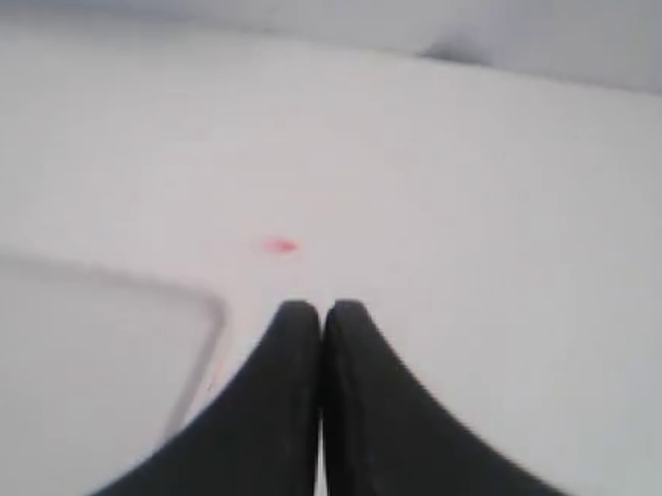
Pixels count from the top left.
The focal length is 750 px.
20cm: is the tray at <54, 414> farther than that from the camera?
Yes.
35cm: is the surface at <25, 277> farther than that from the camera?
Yes.
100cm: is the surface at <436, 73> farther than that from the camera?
No.
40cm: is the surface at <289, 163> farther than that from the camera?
Yes.
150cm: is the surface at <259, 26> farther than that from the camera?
No.
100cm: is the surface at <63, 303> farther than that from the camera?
No.
